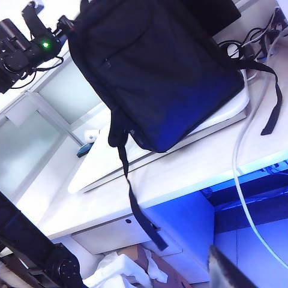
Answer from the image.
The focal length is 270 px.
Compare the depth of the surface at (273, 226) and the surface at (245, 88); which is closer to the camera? the surface at (245, 88)
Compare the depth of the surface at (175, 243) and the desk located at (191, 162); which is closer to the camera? the desk located at (191, 162)
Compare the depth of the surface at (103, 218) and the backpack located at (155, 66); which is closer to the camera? the backpack located at (155, 66)
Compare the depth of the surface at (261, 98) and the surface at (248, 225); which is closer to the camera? the surface at (261, 98)
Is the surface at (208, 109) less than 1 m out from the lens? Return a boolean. true
